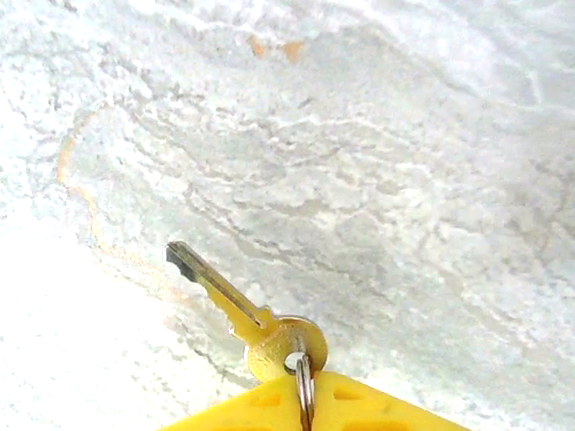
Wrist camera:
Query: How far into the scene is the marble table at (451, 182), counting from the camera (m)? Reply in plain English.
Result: The distance between the lens and the marble table at (451, 182) is 0.103 metres.
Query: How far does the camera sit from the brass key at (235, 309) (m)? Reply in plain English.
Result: The brass key at (235, 309) lies at roughly 0.102 metres from the camera.
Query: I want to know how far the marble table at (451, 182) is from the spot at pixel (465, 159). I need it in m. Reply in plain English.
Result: Between the marble table at (451, 182) and the spot at pixel (465, 159), the distance is 0.006 metres.
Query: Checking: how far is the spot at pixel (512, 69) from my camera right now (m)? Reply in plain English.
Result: The distance between the lens and the spot at pixel (512, 69) is 0.100 metres.
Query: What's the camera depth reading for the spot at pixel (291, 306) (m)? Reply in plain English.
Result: The distance between the lens and the spot at pixel (291, 306) is 0.106 metres.
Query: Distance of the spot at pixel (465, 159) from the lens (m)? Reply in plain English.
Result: The camera's distance to the spot at pixel (465, 159) comes out to 0.102 metres.
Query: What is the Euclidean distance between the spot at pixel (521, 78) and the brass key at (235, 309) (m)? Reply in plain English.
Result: The distance of the spot at pixel (521, 78) from the brass key at (235, 309) is about 0.084 metres.
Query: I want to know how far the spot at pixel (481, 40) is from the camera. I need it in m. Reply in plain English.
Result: The estimated depth of the spot at pixel (481, 40) from the camera is 0.099 metres.
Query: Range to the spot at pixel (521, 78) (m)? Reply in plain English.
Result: The scene depth at the spot at pixel (521, 78) is 0.100 metres.
